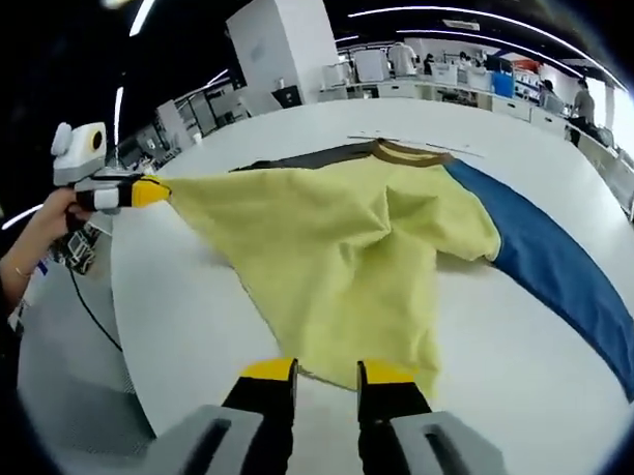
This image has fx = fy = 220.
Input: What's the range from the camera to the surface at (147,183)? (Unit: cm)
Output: 19.2
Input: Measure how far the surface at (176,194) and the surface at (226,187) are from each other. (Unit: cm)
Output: 6.8
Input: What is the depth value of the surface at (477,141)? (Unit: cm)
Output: 33.9
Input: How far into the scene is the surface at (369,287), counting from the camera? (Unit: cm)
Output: 16.4
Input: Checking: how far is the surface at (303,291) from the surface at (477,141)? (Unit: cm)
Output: 46.2
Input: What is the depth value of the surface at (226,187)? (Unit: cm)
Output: 21.5
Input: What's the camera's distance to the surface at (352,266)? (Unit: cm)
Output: 17.6
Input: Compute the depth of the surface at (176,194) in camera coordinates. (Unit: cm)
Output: 21.5
